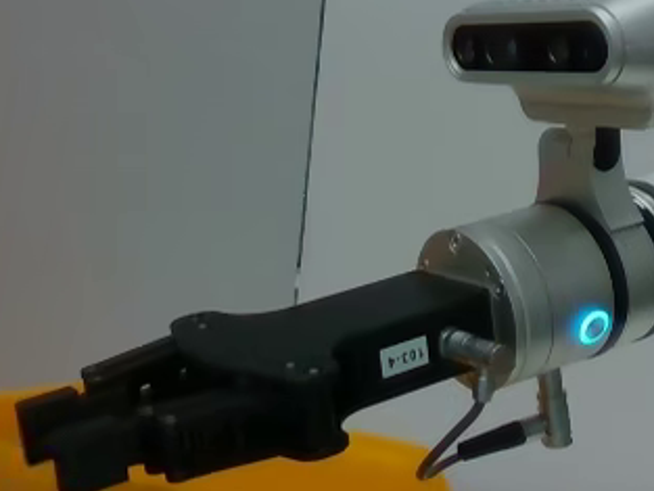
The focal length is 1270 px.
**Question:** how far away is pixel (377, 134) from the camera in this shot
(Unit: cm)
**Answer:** I'd estimate 95.7 cm.

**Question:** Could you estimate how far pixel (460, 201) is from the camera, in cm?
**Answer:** 93.4 cm or so.

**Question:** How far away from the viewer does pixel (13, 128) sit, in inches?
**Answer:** Its depth is about 26.2 in.

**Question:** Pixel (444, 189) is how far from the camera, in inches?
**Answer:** The depth is 37.0 in.

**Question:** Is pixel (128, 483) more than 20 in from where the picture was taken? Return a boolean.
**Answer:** false

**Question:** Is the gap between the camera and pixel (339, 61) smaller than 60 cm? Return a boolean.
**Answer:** false

